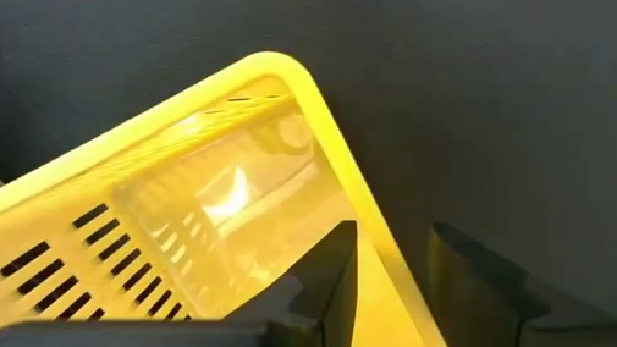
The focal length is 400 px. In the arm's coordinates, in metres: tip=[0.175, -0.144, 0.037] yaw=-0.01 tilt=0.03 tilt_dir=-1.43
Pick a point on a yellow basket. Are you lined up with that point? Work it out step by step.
Yellow basket: at (156, 225)
Where the gripper would land: (382, 167)
Error right in the image ≈ -0.097 m
Error up in the image ≈ -0.026 m
Image right, in the arm's axes = (cos(yaw), sin(yaw)) = (cos(-0.01), sin(-0.01)) = (1.000, -0.010)
Image up, in the arm's axes = (-sin(yaw), cos(yaw)) = (0.010, 1.000)
Move = error right · image right + error up · image up = -0.097 · (1.000, -0.010) + (-0.026) · (0.010, 1.000) = (-0.097, -0.025) m
Goal = tip + move = (0.175, -0.144) + (-0.097, -0.025) = (0.078, -0.169) m
Distance to move = √((-0.097)² + (-0.025)²) = 0.100 m
Lined up (within 0.02 m)? 0.100 ≥ 0.02, so no
